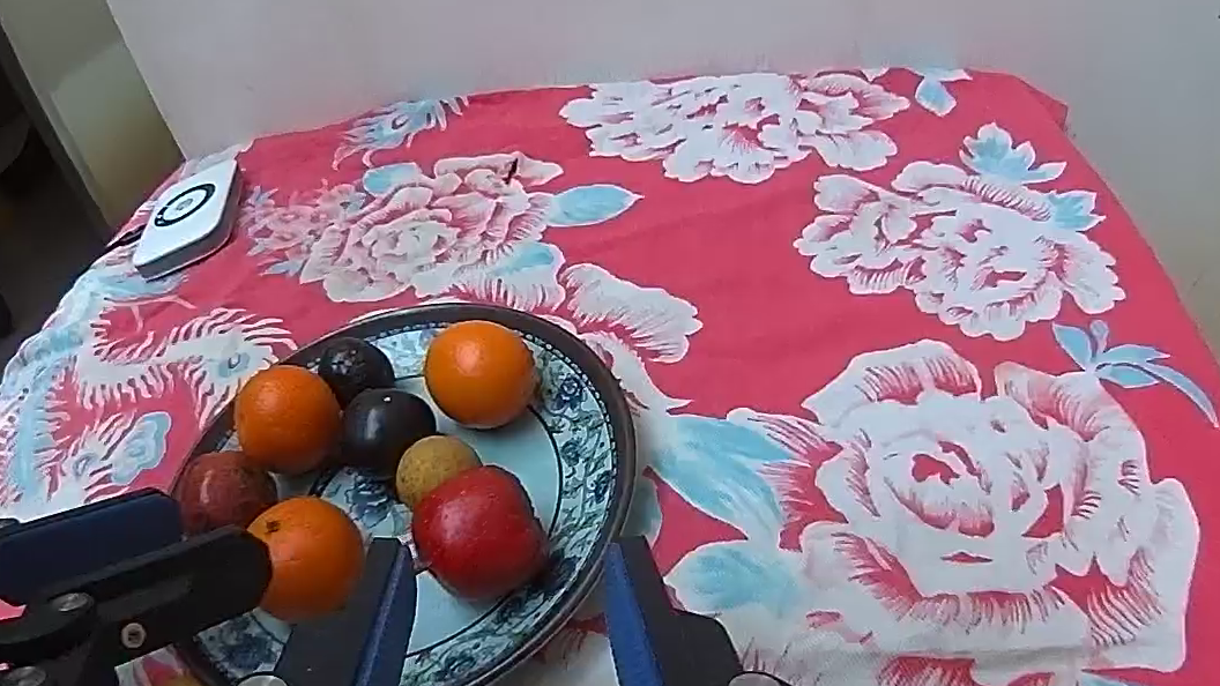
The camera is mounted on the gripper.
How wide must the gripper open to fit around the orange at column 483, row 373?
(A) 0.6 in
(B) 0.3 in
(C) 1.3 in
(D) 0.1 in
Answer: (C) 1.3 in
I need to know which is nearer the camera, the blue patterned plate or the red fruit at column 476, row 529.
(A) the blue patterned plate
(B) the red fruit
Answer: (B) the red fruit
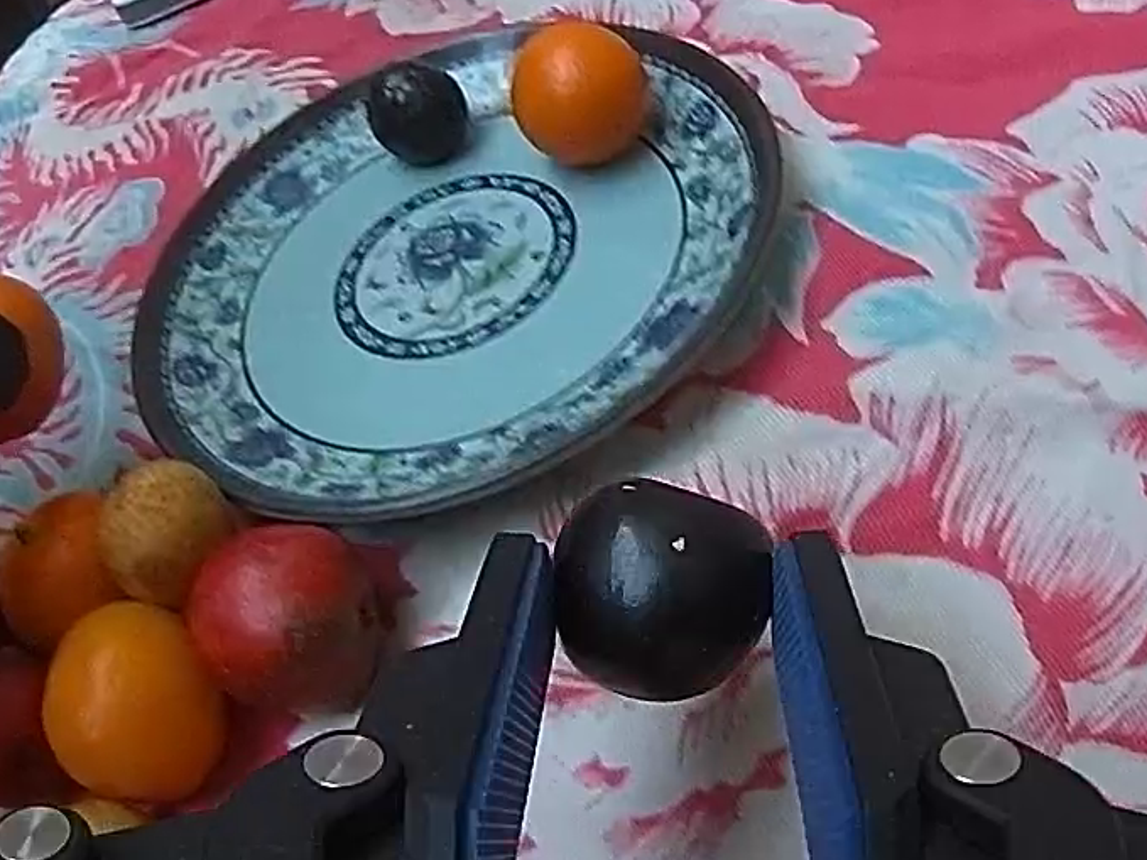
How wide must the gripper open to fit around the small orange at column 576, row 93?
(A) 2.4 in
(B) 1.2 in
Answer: (B) 1.2 in
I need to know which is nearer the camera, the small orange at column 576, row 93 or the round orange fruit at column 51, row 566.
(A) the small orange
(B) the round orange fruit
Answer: (B) the round orange fruit
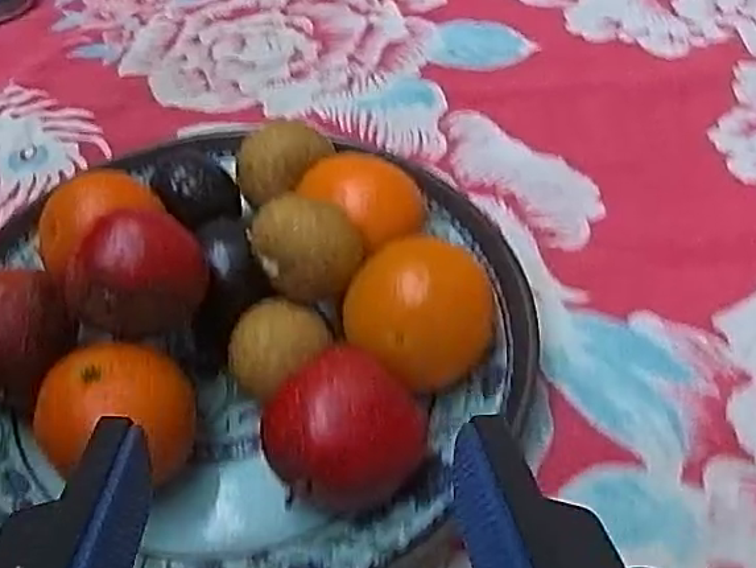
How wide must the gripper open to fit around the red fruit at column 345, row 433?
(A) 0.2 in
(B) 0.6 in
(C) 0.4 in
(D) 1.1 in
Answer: (D) 1.1 in
